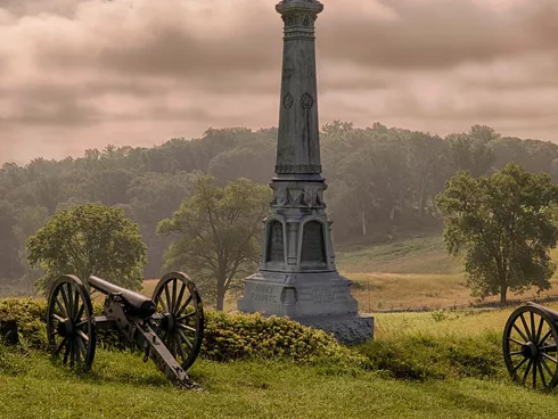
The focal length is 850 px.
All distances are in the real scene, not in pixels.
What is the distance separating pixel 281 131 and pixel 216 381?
37.2 ft

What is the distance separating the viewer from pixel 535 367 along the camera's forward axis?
16043 millimetres

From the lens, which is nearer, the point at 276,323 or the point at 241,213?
the point at 276,323

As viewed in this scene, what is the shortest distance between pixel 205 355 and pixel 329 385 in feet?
8.80

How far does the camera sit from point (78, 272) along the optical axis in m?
41.4

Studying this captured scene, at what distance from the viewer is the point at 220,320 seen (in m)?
17.1

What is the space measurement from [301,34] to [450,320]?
14748mm

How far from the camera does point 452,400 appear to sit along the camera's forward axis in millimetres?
13935

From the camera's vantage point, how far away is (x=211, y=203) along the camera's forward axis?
56618 millimetres

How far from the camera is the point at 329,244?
23.7 metres

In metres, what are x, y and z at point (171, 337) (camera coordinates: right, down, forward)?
(-1.78, 2.12, 14.09)

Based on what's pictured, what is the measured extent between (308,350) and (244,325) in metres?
1.39

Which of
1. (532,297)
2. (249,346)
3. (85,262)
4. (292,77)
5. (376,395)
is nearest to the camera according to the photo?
(376,395)

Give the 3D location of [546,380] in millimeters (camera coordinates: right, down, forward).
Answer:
(5222, 3350, 16547)

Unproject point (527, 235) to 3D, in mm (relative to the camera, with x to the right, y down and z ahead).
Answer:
(13751, 1415, 46611)

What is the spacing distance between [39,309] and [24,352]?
1749 millimetres

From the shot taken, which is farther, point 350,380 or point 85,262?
point 85,262

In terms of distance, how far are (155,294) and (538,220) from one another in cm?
3580

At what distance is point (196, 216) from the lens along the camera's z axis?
187ft

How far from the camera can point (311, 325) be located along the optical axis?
22.4 meters

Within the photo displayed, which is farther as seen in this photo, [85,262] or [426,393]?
[85,262]

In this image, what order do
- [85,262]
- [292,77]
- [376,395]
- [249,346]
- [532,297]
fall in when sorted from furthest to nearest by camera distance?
[532,297], [85,262], [292,77], [249,346], [376,395]

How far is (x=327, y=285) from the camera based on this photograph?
23.3 m
